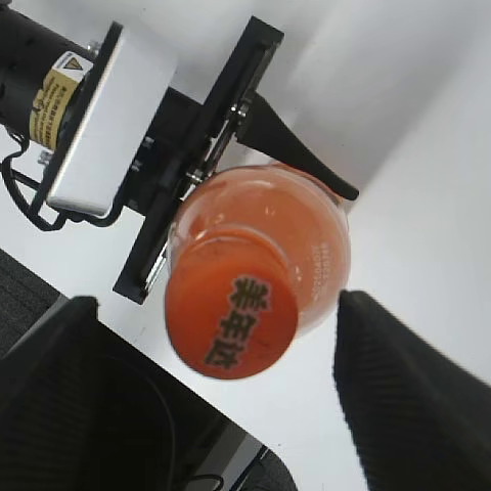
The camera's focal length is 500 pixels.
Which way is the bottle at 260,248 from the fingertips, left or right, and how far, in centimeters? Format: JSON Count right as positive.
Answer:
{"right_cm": 1.0}
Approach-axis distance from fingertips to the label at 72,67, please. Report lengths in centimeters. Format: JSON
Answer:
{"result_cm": 15.4}
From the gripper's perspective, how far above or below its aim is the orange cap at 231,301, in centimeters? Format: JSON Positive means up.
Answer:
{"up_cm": 1.4}
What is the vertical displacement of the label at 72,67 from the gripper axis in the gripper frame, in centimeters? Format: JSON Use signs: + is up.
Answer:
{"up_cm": 4.3}
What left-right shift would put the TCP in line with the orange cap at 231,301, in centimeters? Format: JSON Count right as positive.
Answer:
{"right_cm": 0.3}
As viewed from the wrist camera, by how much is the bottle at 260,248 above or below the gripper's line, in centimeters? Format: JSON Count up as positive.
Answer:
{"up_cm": 2.2}
